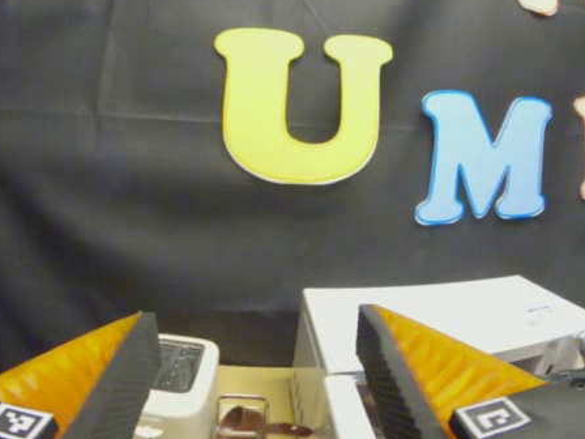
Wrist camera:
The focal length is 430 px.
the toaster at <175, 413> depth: 45.5 cm
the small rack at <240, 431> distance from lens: 54.2 cm
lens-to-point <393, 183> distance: 81.8 cm
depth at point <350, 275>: 82.7 cm
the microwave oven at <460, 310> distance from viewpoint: 61.0 cm
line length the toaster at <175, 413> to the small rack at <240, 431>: 13.6 cm
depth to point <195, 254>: 75.3 cm
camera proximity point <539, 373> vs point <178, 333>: point <539, 373>
